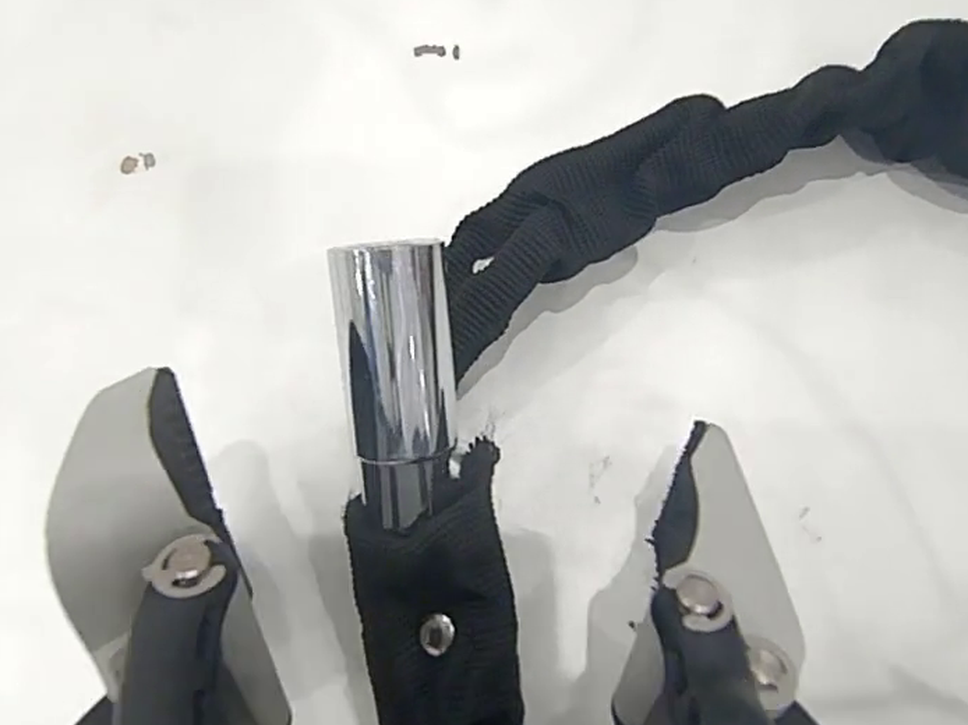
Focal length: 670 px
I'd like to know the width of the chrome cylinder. roughly 1.8 cm
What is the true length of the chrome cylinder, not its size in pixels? roughly 4.6 cm
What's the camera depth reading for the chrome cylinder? roughly 10.7 cm
